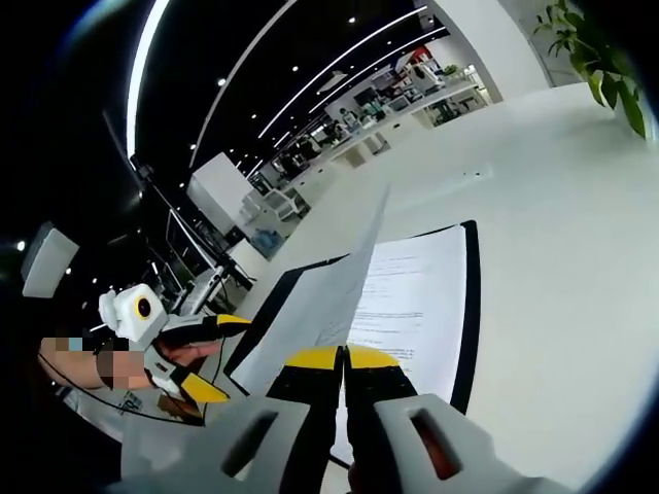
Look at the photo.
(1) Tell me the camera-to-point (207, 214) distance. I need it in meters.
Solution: 4.24 m
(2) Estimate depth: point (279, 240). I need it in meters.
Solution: 4.16 m
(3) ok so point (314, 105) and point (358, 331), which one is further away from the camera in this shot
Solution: Point (314, 105)
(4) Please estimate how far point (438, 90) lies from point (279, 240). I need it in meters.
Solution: 4.36 m
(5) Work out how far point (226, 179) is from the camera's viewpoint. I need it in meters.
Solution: 4.12 m
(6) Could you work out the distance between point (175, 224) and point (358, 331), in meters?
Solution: 0.63 m
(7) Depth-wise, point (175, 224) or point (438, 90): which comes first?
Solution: Point (175, 224)
